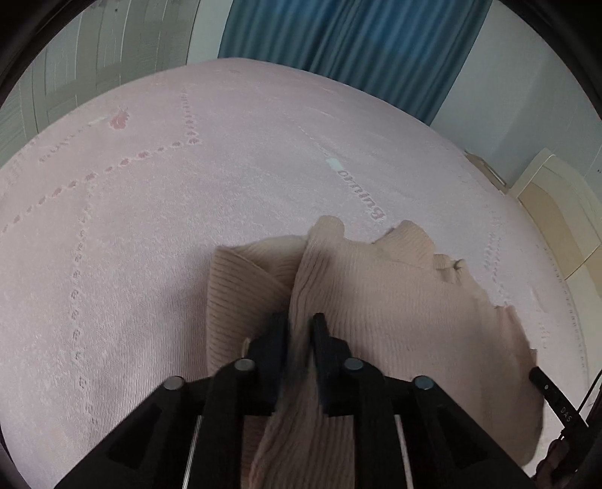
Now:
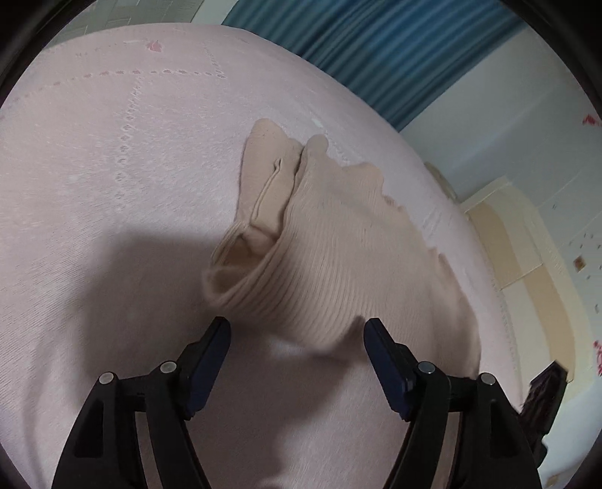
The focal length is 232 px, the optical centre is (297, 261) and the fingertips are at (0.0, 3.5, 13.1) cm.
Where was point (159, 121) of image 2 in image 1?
[107, 271]
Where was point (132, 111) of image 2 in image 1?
[79, 260]
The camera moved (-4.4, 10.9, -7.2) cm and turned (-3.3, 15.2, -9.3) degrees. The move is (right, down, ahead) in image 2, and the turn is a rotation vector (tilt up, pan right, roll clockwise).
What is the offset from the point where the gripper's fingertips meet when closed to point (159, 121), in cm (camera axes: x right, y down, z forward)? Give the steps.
In image 1: (107, 271)
Lens distortion: too large to triangulate
Depth ~ 16.2 cm
Right of the camera ~ -13.1 cm
Down from the camera ~ -13.3 cm
From the fingertips = (right, down, depth) - fingertips = (-13.1, -13.3, 16.2) - (0.0, 3.5, 13.1) = (-13.1, -16.8, 3.1) cm
Would the fingertips close on that exact spot? no
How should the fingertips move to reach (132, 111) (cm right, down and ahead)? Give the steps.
In image 1: (79, 260)
Lens distortion: too large to triangulate
Depth ~ 14.7 cm
Right of the camera ~ -16.2 cm
Down from the camera ~ -14.7 cm
From the fingertips = (right, down, depth) - fingertips = (-16.2, -14.7, 14.7) - (0.0, 3.5, 13.1) = (-16.2, -18.2, 1.6) cm
Would the fingertips close on that exact spot? no
